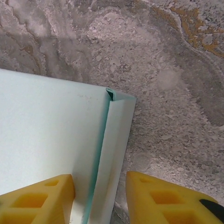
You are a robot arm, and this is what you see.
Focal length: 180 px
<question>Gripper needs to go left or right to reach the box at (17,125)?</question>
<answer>left</answer>
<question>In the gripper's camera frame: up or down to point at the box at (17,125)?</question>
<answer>up</answer>
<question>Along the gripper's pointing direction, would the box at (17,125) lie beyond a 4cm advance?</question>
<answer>nope</answer>
